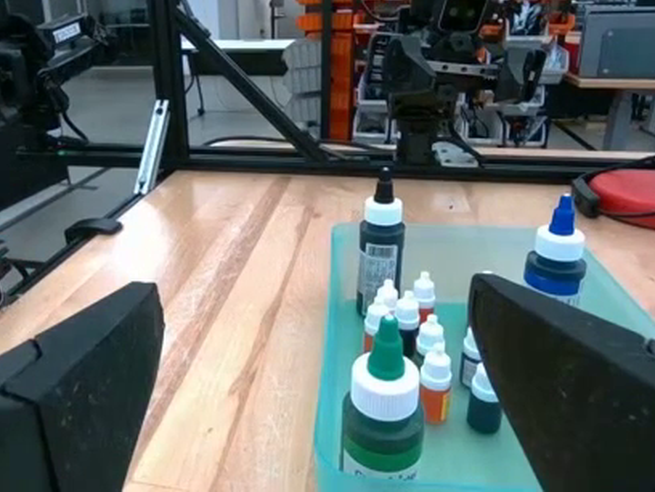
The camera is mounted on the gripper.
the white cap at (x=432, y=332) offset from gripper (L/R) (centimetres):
right by 9.4
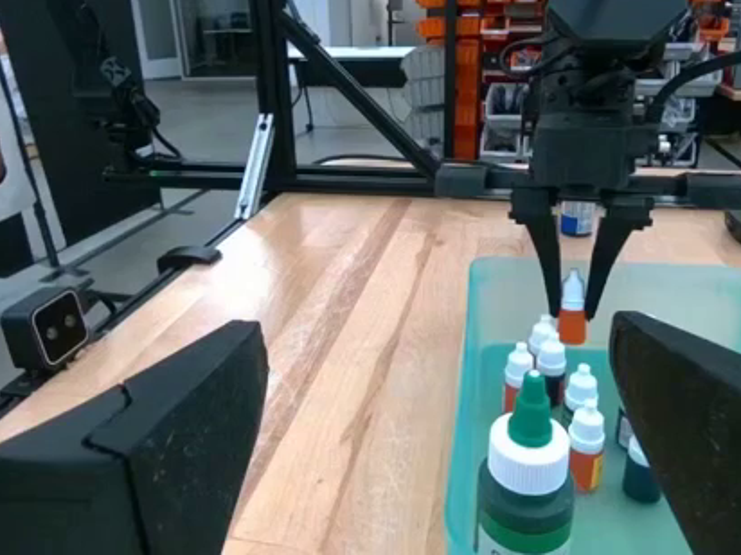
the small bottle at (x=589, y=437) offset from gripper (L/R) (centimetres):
right by 9.2
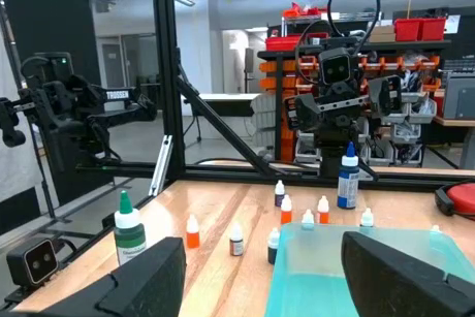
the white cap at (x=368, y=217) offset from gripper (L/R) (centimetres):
right by 19.2
